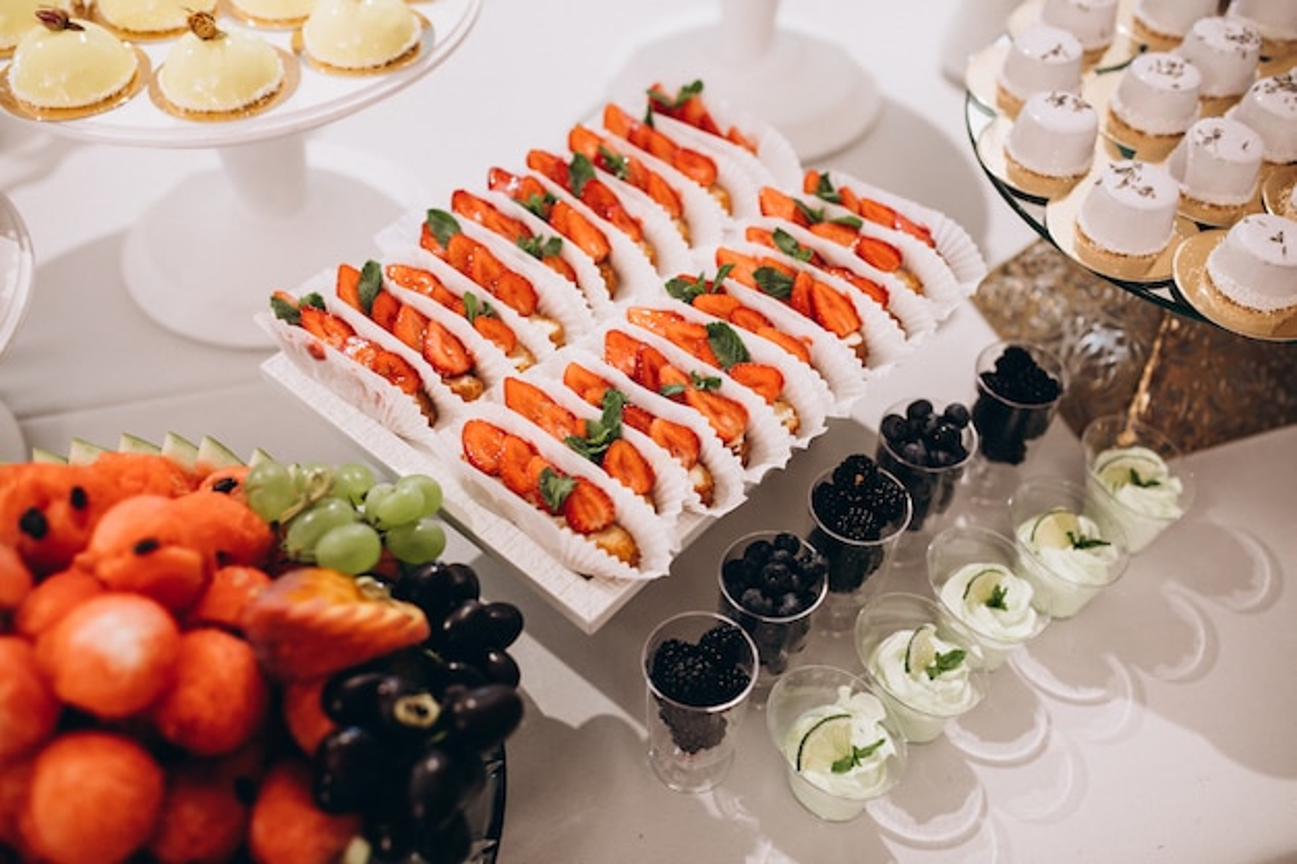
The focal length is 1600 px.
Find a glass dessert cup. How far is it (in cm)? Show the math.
Pixel: (705, 722)
Opposite edges: (686, 790), (705, 612)
Apparent size = sqrt((705 - 686)^2 + (790 - 612)^2) = 179 px
True size: about 7.8 cm
Distance from the camera = focal length * true size / apparent size = 1600 * 7.8 / 179 = 69.7 cm
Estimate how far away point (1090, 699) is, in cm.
76.7
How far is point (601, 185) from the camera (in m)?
0.86
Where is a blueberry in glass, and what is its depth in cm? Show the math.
Pixel: (773, 593)
Opposite edges: (769, 533), (777, 674)
Apparent size = sqrt((777 - 769)^2 + (674 - 533)^2) = 141 px
True size: about 6.2 cm
Distance from the camera = focal length * true size / apparent size = 1600 * 6.2 / 141 = 70.4 cm
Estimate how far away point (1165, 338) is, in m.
0.92
